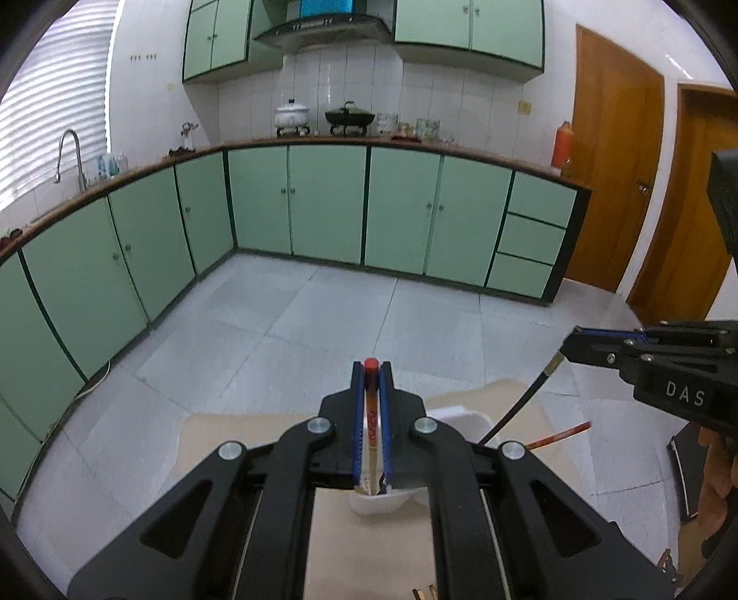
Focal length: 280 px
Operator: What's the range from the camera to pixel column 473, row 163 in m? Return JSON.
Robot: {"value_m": 1.19}
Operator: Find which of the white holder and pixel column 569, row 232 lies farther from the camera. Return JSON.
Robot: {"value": "pixel column 569, row 232"}
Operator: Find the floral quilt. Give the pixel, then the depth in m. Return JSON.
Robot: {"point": null, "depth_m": null}
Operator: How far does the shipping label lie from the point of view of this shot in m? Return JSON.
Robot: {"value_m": null}
